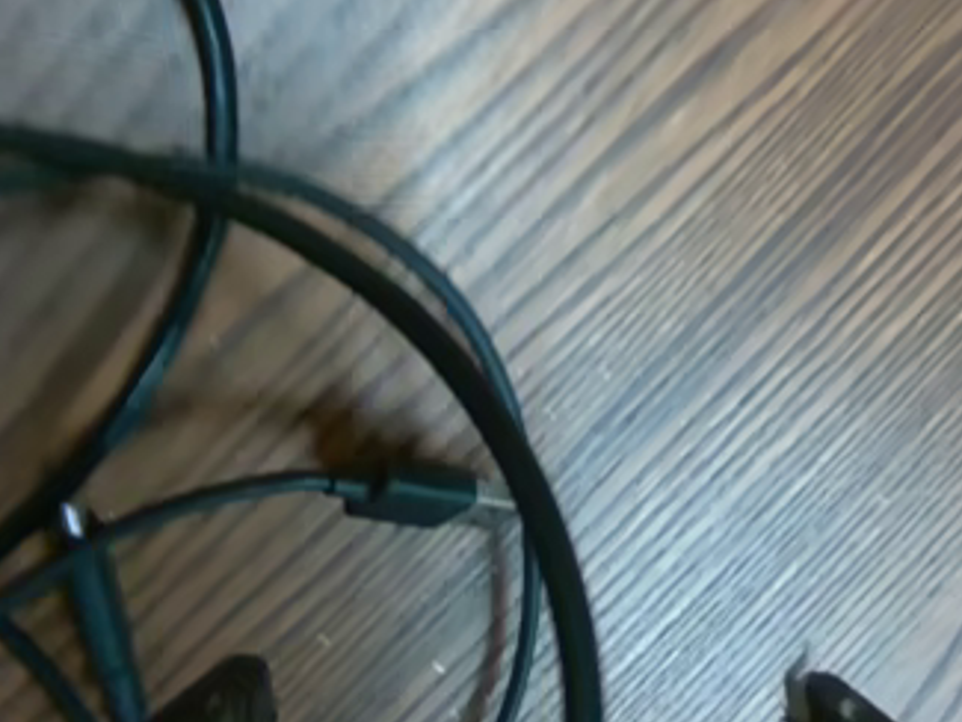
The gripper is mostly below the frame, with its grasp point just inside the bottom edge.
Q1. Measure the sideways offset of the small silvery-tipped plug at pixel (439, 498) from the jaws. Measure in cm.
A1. With respect to the gripper tips, the lateral displacement of the small silvery-tipped plug at pixel (439, 498) is 1.8 cm to the left.

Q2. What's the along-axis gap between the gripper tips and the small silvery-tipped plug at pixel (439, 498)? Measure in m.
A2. Looking down the gripper's axis, the fingertips are behind the small silvery-tipped plug at pixel (439, 498) by 0.074 m.

